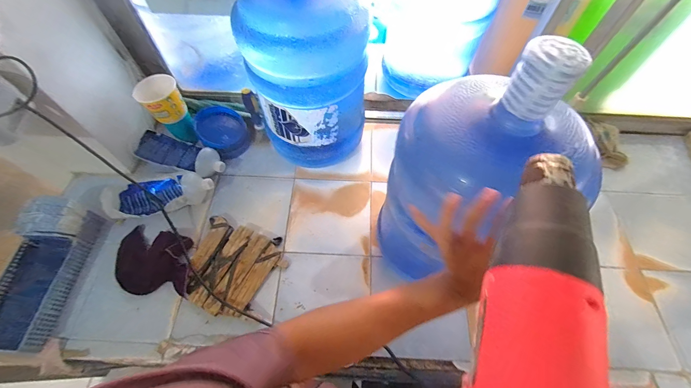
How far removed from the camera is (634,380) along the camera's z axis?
22.26 inches

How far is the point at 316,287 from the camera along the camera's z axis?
652 mm

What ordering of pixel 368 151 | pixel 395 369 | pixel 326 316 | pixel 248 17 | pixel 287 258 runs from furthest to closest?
pixel 368 151 → pixel 287 258 → pixel 395 369 → pixel 248 17 → pixel 326 316

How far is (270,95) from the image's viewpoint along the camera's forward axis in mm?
587

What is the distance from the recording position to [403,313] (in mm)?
391

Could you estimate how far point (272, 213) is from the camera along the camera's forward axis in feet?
2.396

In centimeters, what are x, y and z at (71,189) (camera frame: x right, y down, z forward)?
(-69.9, -1.1, 75.9)

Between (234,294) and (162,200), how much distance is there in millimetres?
325

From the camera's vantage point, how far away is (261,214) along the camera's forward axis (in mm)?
729

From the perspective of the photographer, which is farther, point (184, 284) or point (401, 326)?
point (184, 284)

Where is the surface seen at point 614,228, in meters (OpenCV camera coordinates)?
(0.637, 0.082, 0.705)

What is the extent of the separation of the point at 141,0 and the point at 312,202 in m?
0.595

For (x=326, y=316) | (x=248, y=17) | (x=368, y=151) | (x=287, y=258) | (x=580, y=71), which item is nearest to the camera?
(x=580, y=71)

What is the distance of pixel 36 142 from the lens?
75.8 centimetres

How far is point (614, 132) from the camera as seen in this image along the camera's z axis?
787 mm

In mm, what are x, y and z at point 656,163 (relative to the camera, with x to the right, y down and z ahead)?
(873, -85, 836)

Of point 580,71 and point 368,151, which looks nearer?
point 580,71

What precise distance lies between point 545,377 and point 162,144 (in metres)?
0.897

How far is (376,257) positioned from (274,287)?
0.234 m

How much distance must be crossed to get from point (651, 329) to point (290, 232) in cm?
79.2

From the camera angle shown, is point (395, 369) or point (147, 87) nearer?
point (395, 369)

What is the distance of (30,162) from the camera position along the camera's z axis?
2.612ft

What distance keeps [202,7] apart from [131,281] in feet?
2.041
